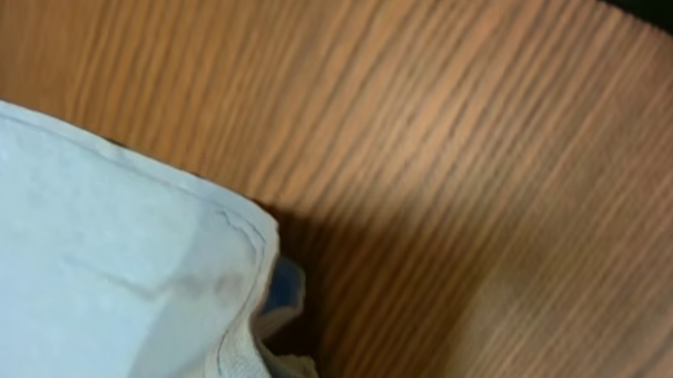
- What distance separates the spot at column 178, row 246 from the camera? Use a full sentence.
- From the viewpoint of this photo, the spot at column 178, row 246 is 0.251 meters away.
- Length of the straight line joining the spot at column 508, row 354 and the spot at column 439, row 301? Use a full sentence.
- The segment joining the spot at column 508, row 354 and the spot at column 439, row 301 has a length of 0.032 meters.
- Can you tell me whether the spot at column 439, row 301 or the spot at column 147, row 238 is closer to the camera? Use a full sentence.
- Comparing the spot at column 439, row 301 and the spot at column 147, row 238, the smaller distance from the camera belongs to the spot at column 439, row 301.
